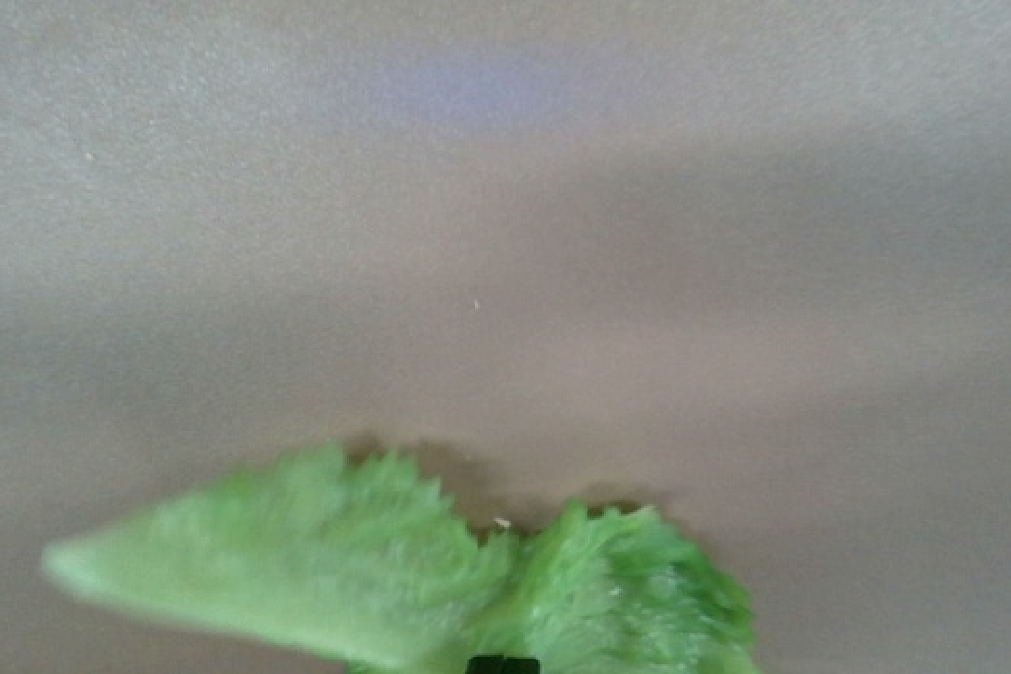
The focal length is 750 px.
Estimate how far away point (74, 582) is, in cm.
17.4
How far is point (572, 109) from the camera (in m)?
0.14
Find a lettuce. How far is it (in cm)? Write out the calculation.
Location: (327, 555)
Endpoints: (58, 584), (751, 651)
Apparent size = √((751 - 58)² + (651 - 584)²) = 696 px
Actual size ≈ 16.2 cm
Depth = focal length · actual size / apparent size = 750 · 16.2 / 696 = 17.5 cm
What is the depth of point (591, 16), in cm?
13.7
